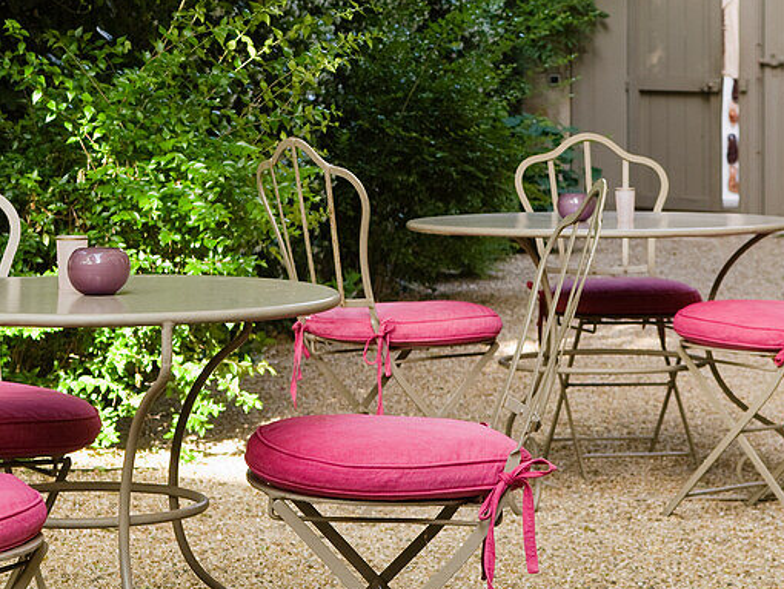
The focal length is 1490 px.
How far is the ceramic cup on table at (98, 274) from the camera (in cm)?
246.1
